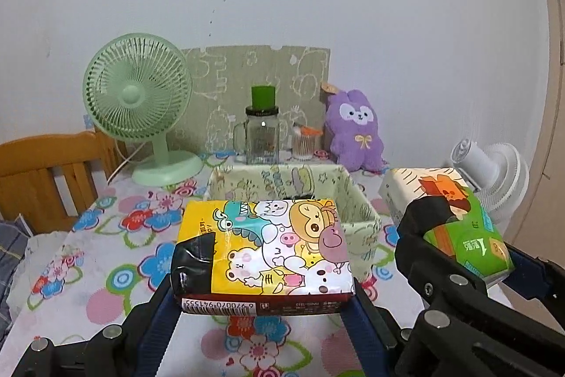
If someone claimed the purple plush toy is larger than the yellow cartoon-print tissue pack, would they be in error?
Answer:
no
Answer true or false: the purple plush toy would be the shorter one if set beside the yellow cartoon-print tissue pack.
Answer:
false
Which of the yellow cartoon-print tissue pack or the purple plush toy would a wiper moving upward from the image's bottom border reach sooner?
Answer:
the yellow cartoon-print tissue pack
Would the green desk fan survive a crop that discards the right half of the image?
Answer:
yes
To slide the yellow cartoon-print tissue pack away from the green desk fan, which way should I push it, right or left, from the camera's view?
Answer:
right
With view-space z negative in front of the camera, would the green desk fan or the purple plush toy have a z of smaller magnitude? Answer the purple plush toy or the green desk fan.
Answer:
the green desk fan
